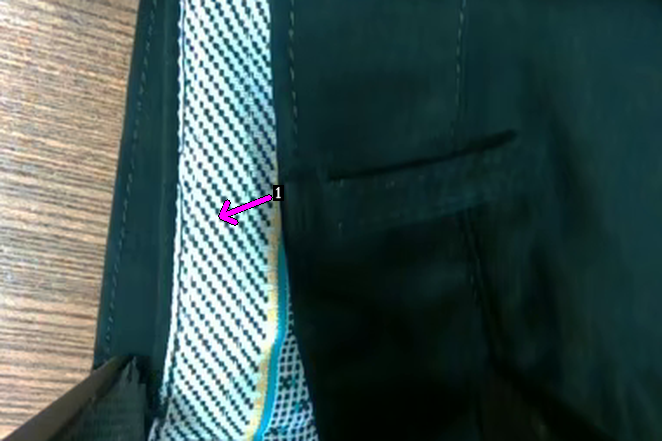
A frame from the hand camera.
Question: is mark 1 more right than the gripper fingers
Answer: No

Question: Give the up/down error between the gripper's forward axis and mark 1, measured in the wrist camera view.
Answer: 0.026 metres up

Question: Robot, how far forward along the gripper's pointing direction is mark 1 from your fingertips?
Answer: Roughly 0.012 metres

